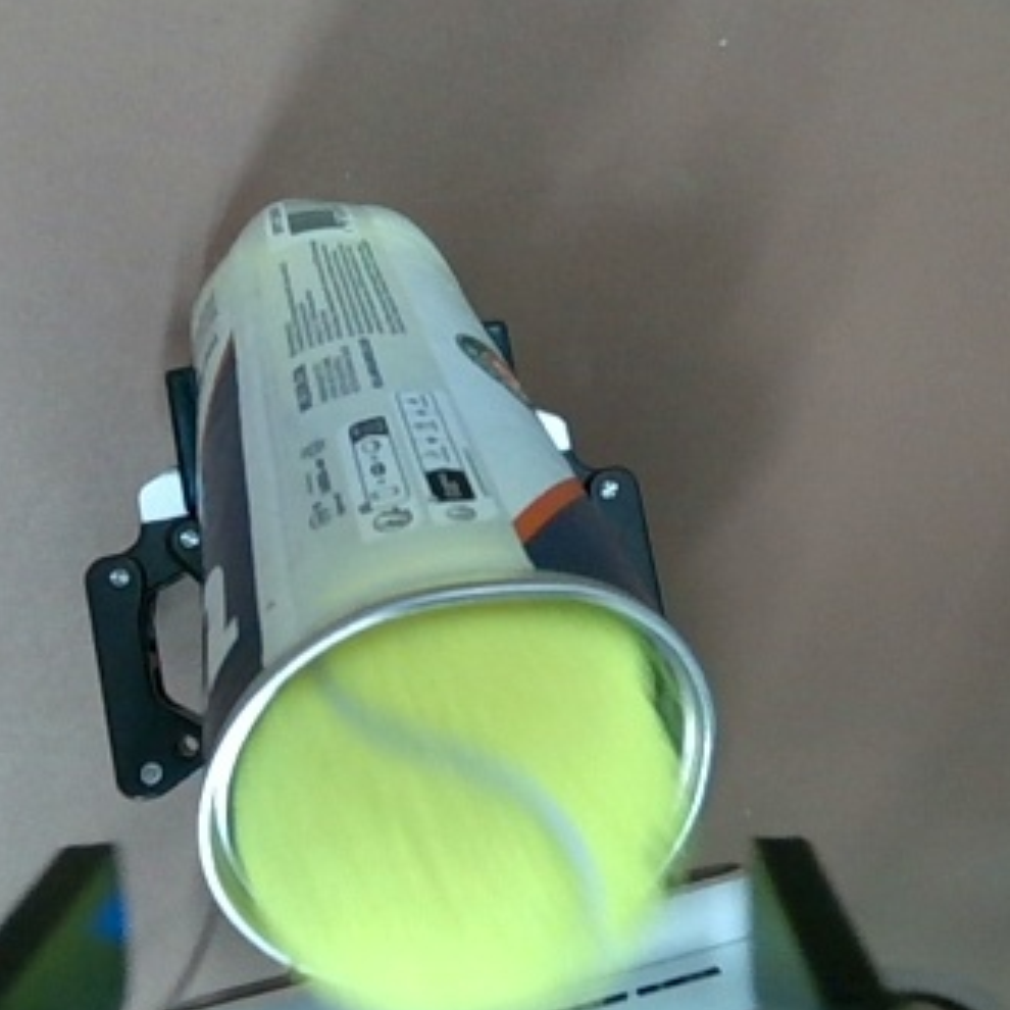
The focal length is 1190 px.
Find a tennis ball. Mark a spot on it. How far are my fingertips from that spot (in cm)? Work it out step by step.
Where the fingertips would meet: pixel (436, 870), depth ≈ 16.4 cm
Tennis ball: pixel (457, 818), depth ≈ 15.4 cm
Ahead = object depth − fingertip depth = 15.4 − 16.4 = -1.0 cm
Right of the fingertips ≈ 0.3 cm
Down from the fingertips ≈ -1.0 cm
Distance = √(ahead² + right² + down²) = √((-1.0)² + 0.3² + (-1.0)²) = 1.4 cm
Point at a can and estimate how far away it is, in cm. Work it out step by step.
Location: (381, 478)
Edges: (206, 579), (640, 574)
Apparent size = √((640 − 206)² + (579 − 574)²) = 434 px
Real size ≈ 6.8 cm
Distance = focal length × real size / apparent size = 1190 × 6.8 / 434 = 18.6 cm
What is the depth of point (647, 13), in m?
0.335
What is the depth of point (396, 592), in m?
0.153
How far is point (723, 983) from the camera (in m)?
0.242
